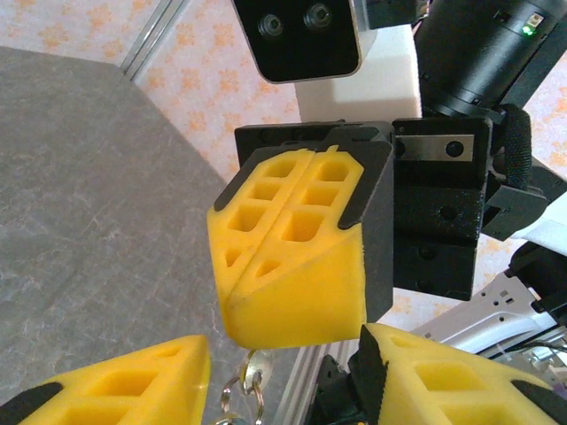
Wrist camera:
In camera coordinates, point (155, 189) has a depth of 23.7in.
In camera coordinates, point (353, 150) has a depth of 4.3in.
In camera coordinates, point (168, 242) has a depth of 21.3in.
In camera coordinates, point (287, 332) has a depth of 3.4in.
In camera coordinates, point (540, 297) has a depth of 15.3in.
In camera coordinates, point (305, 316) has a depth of 3.4in.
